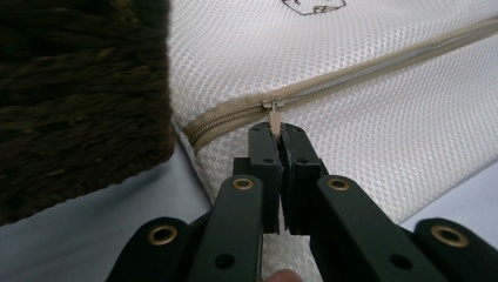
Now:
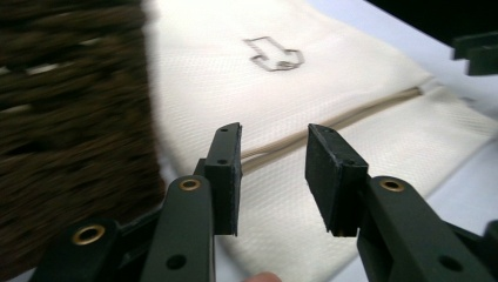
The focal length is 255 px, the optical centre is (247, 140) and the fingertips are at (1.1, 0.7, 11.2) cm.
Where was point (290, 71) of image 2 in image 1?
[329, 13]
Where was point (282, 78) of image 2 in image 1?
[319, 20]
